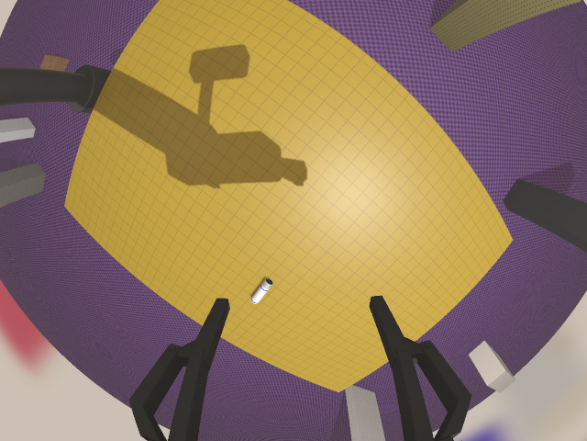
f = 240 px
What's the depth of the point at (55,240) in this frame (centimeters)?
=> The point at (55,240) sits 141.3 cm from the camera.
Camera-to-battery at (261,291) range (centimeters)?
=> The battery at (261,291) is at a depth of 36.9 cm.
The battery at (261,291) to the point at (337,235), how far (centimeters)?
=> The straight-line distance between the battery at (261,291) and the point at (337,235) is 14.9 cm.
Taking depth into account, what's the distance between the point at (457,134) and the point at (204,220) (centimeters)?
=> The direct distance between the point at (457,134) and the point at (204,220) works out to 139.1 cm.
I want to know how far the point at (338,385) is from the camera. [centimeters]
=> From where the picture was taken, the point at (338,385) is about 47.9 cm away.
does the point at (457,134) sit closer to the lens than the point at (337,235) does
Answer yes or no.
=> No.
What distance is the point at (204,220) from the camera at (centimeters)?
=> The point at (204,220) is at a depth of 34.8 cm.
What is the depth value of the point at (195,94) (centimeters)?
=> Measured from the camera, the point at (195,94) is 28.6 cm away.
